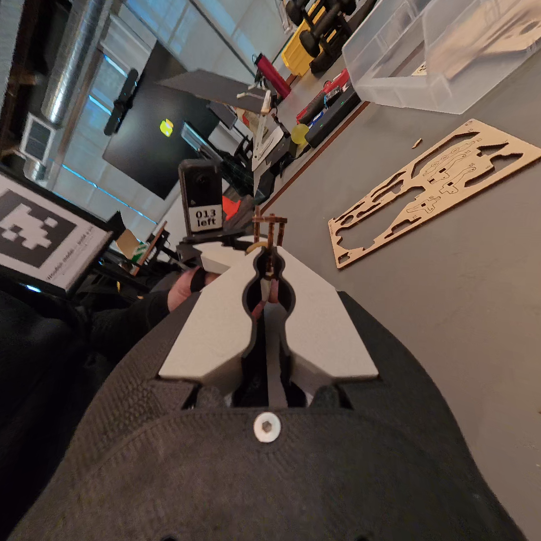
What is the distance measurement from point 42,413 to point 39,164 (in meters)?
5.657

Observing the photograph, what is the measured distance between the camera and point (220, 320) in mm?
81

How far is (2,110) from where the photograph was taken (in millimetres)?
3039

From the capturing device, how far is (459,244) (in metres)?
0.168

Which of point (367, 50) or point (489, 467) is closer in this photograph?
point (489, 467)

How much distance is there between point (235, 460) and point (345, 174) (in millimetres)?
371

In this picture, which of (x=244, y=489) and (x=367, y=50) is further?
(x=367, y=50)

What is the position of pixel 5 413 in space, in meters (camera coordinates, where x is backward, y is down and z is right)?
(-0.159, 0.100, -0.186)

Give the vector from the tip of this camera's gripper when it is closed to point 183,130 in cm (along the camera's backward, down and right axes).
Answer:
(-136.0, -91.9, -58.0)

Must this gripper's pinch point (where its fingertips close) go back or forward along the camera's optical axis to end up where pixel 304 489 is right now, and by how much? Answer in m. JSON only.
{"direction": "back", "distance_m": 0.111}

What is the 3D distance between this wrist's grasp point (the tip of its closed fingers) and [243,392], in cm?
18.5

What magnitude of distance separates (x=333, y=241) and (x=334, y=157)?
0.212m

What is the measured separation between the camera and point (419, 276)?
7.01 inches

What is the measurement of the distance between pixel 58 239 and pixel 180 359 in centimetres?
76.4

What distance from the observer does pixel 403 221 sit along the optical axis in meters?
0.214

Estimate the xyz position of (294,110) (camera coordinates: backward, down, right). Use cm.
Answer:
(-88.6, -62.7, 9.4)

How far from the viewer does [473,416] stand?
0.118m

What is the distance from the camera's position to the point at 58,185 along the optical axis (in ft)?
15.118

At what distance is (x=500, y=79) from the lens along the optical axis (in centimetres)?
21.5

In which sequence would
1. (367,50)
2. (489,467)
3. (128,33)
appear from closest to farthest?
(489,467)
(367,50)
(128,33)

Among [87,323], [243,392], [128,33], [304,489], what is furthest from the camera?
[128,33]

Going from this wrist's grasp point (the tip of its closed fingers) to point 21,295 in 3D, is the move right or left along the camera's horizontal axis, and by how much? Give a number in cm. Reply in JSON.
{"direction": "left", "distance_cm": 28.8}

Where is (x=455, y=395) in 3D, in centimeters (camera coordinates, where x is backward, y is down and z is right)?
(-12.7, 7.0, 10.4)

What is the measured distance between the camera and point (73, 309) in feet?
1.017

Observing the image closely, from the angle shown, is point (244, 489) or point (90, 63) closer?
point (244, 489)

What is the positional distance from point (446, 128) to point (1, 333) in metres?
0.466

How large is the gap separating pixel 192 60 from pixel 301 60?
3904 mm
